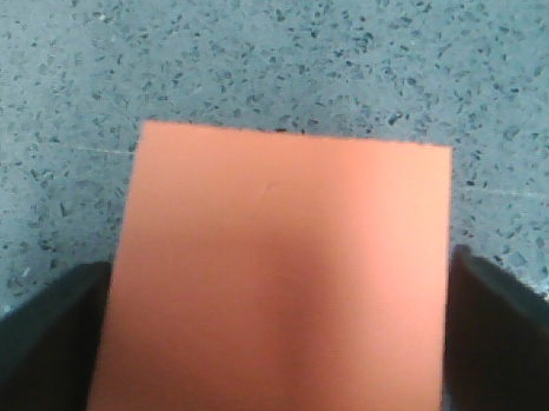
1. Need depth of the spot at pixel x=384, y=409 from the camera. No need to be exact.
4 inches, roughly.
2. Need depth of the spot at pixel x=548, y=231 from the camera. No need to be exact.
6 inches, roughly.
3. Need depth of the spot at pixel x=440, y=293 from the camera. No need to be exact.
4 inches, roughly.
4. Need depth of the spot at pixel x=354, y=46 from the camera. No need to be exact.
7 inches, roughly.
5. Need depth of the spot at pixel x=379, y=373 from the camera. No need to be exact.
4 inches, roughly.
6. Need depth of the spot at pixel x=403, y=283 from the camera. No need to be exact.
4 inches, roughly.
